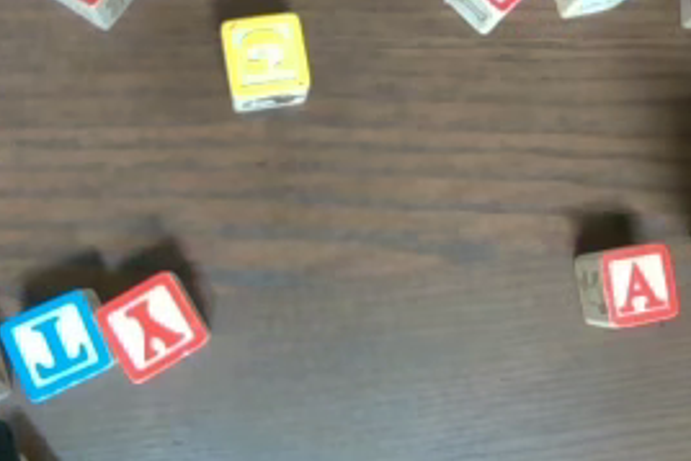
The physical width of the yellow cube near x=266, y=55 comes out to 3.0 cm.
